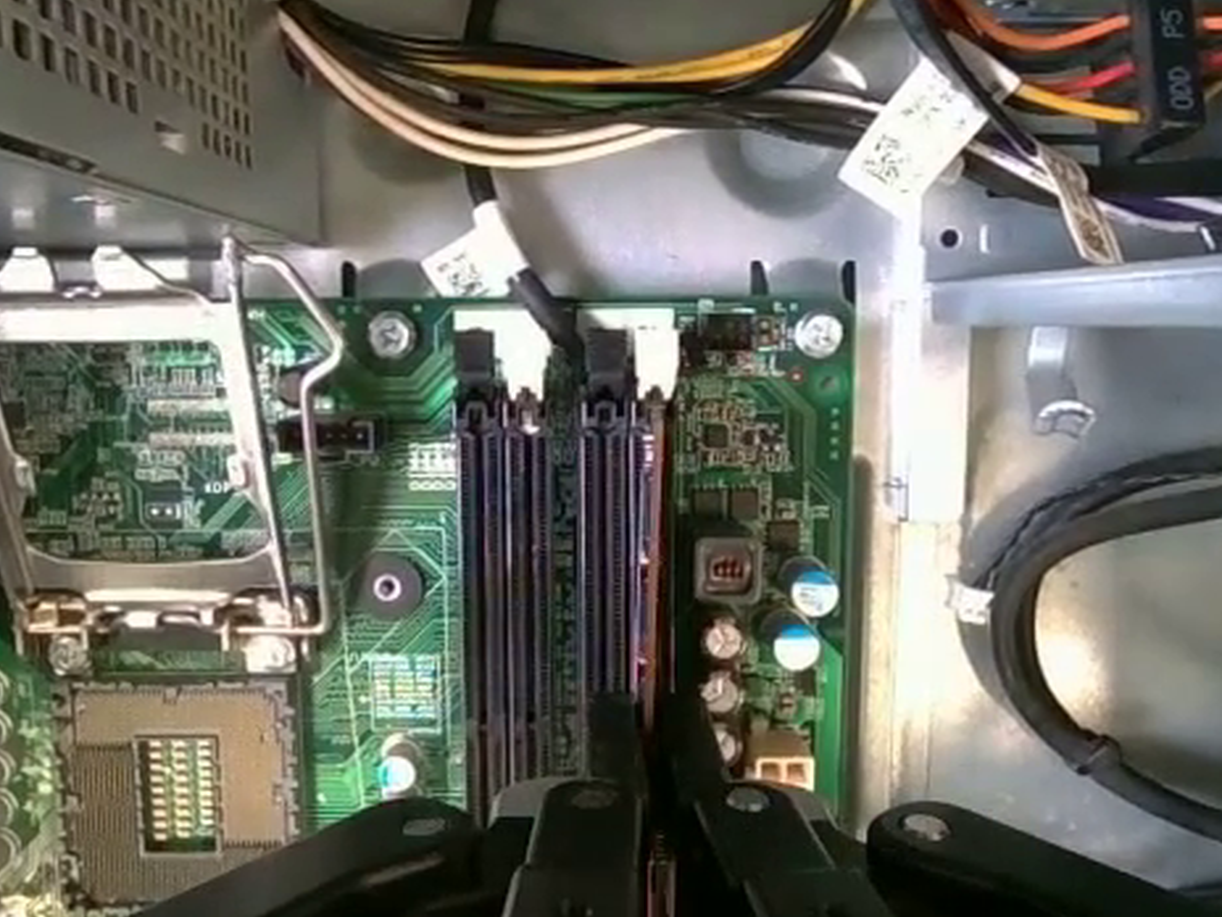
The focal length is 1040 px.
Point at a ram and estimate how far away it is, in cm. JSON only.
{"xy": [651, 562], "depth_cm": 16.2}
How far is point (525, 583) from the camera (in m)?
0.18
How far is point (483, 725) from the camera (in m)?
0.18
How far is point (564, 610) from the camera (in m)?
0.18
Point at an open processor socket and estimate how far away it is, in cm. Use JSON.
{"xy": [177, 786], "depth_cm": 18.4}
